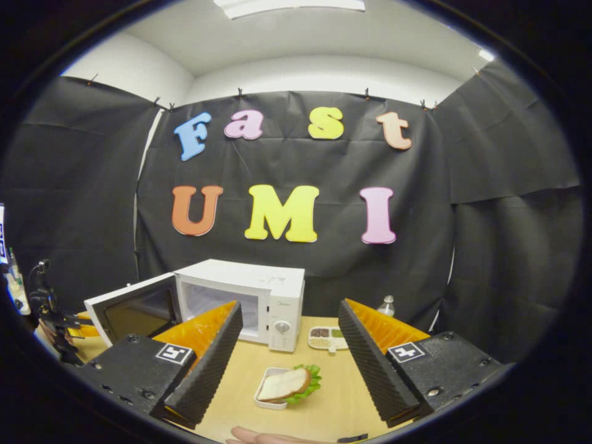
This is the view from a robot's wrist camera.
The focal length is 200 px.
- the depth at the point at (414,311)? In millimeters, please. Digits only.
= 803
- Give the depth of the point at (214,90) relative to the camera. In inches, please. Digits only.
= 45.9
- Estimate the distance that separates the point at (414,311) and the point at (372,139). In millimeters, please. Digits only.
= 1058
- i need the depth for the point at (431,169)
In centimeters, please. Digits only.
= 85.4
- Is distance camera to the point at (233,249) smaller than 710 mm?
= No.
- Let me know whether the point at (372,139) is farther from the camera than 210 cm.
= No.
